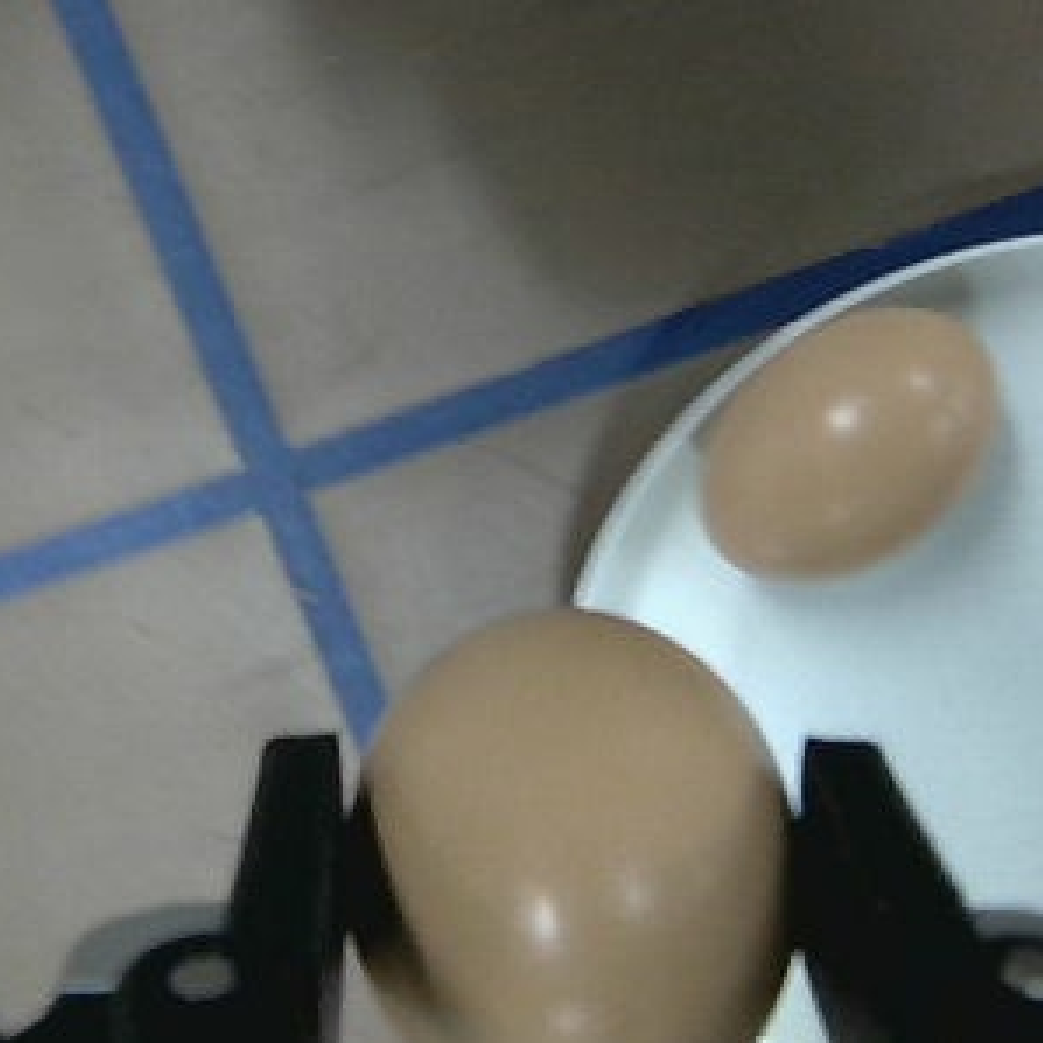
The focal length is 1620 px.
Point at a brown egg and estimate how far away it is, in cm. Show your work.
Location: (568, 813)
Edge pixels: (365, 871), (785, 871)
Apparent span = 785 - 365 = 420 px
Actual span ≈ 3.9 cm
Distance from the camera = focal length × actual span / apparent span = 1620 × 3.9 / 420 = 15.0 cm
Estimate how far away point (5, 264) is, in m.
0.305
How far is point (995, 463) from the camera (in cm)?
30.6
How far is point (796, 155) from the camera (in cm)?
29.8
